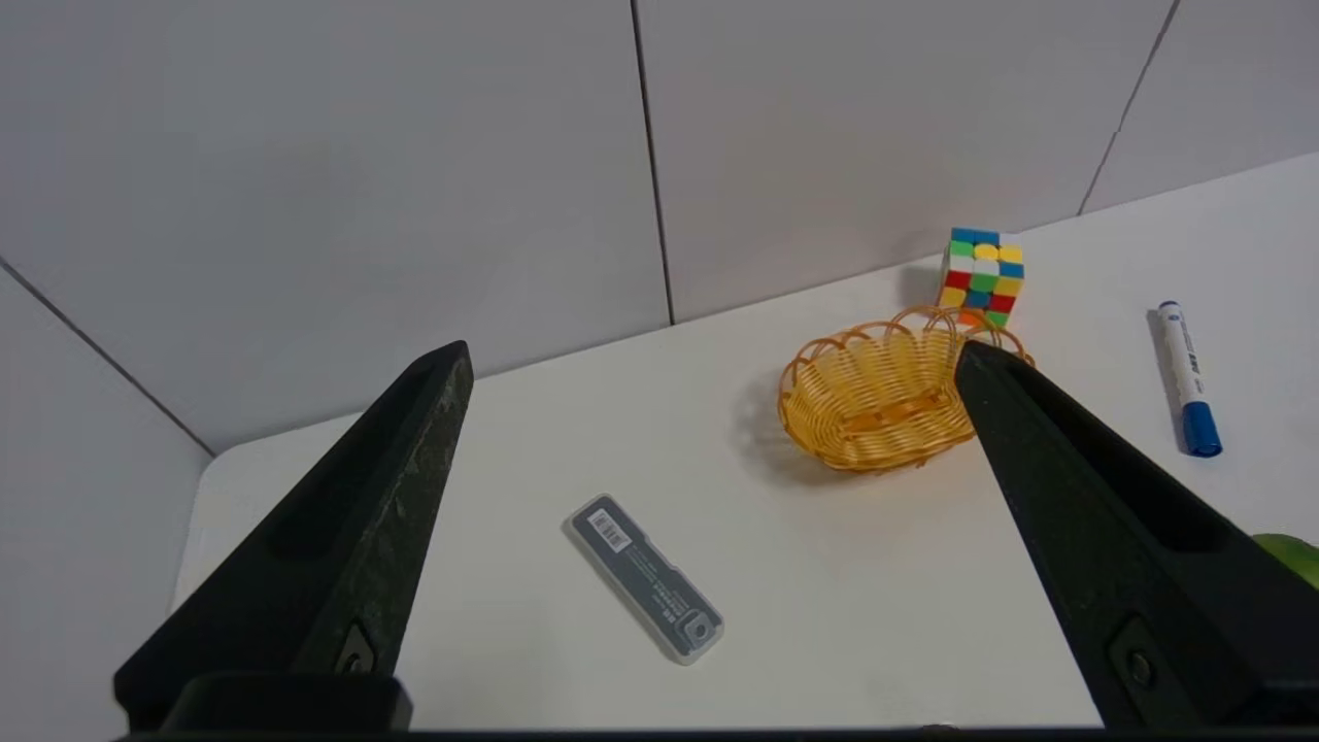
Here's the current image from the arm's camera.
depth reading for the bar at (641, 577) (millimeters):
424
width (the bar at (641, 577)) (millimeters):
36
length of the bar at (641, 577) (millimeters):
126
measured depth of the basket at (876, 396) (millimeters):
476
